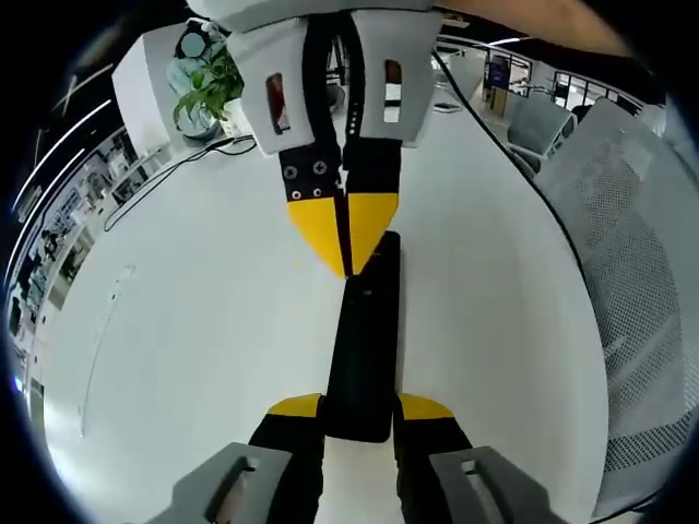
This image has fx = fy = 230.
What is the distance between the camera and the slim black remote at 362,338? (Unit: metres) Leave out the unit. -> 0.140
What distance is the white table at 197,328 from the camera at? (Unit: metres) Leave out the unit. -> 0.160
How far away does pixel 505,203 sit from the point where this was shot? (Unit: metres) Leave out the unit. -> 0.227
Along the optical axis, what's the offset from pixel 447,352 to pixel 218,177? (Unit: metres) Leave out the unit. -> 0.193
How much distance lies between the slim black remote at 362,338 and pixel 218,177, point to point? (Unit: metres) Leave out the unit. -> 0.394
